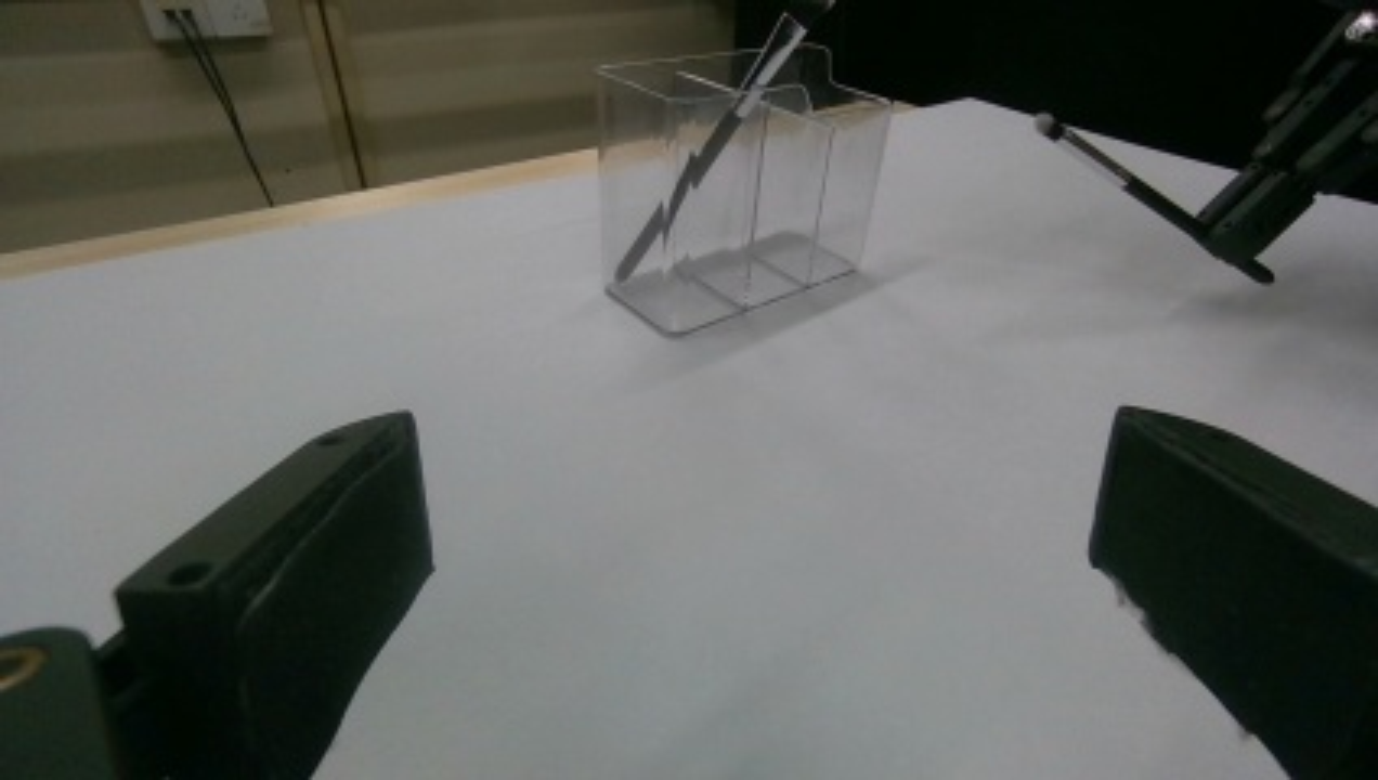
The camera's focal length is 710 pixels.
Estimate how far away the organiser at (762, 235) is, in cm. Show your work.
Actual span ~ 13.2 cm
Edge pixels: (601, 202), (877, 178)
Span in pixels = sqrt((877 - 601)**2 + (202 - 178)**2) = 277 px
Distance from the camera = focal length * actual span / span in pixels = 710 * 13.2 / 277 = 33.8 cm
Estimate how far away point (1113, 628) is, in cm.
19.6
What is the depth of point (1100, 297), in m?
0.358
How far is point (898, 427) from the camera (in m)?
0.266
